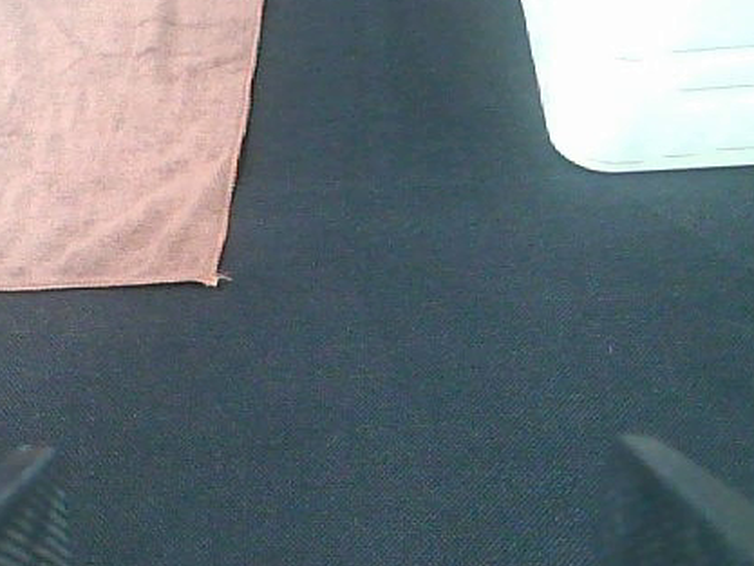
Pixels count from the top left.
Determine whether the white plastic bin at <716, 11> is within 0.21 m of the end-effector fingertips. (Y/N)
N
